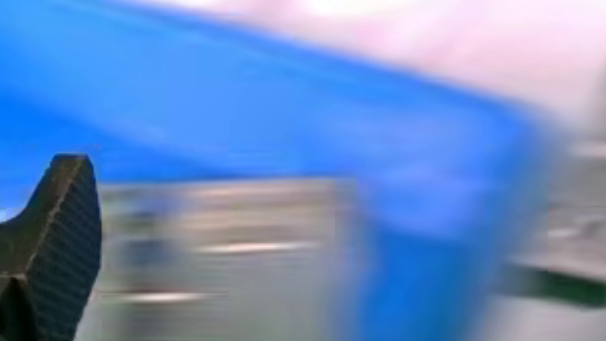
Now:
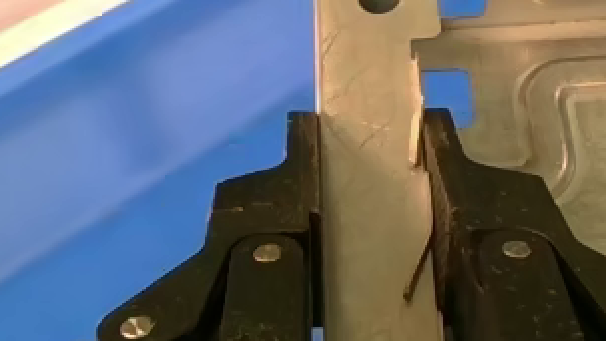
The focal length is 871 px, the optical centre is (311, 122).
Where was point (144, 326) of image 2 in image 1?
on the gripper
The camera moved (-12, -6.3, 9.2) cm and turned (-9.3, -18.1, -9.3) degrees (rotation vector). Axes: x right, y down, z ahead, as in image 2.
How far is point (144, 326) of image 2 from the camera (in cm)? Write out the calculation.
Same point in image 1: it moves with the camera, so can't triangulate
Estimated depth ≈ 10.9 cm
